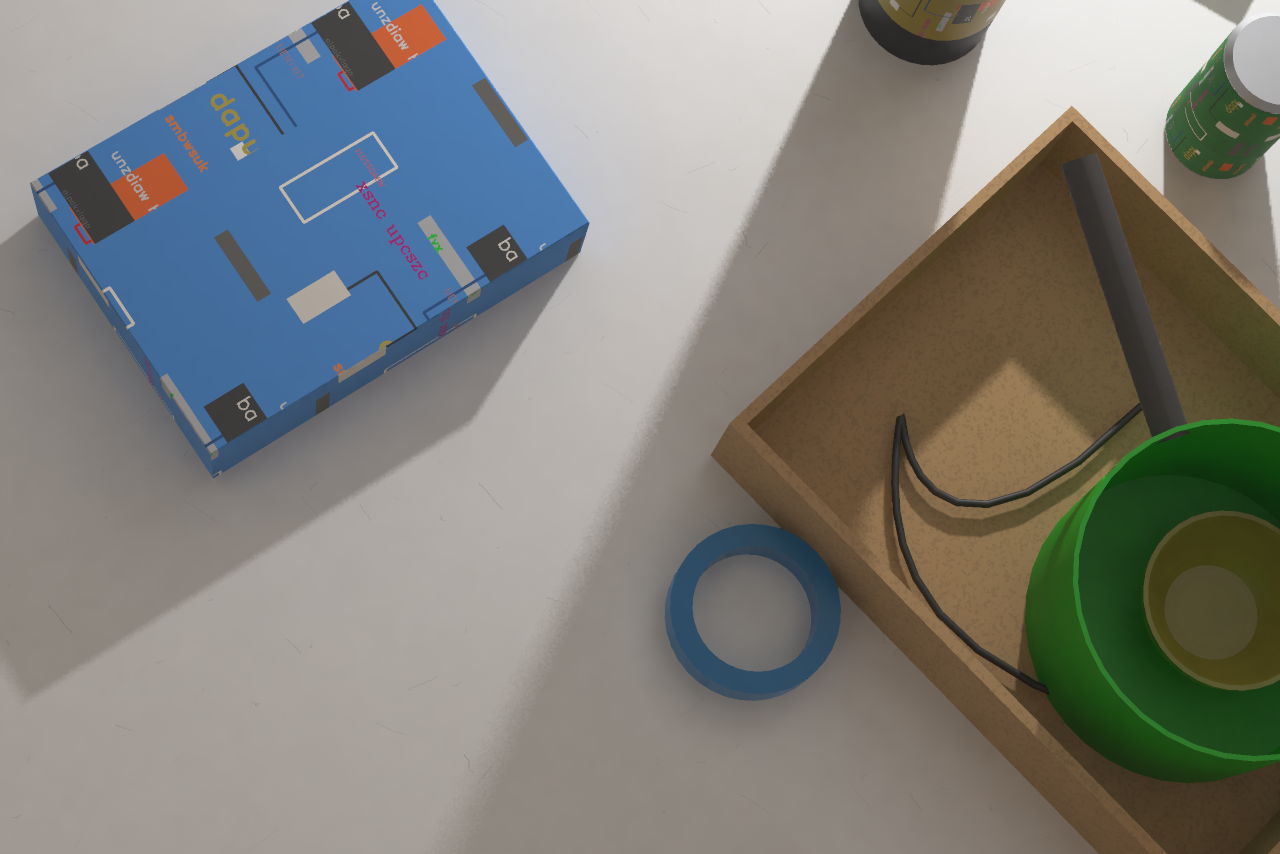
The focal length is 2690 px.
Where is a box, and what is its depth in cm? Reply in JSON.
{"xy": [309, 221], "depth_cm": 159.0}
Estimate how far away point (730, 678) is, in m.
1.584
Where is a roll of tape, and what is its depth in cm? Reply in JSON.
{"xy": [789, 558], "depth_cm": 161.0}
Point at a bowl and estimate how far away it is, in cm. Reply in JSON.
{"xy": [1217, 600], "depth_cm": 164.8}
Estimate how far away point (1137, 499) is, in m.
1.663
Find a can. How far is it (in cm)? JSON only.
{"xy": [1230, 103], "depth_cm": 163.5}
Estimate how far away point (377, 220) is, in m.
1.595
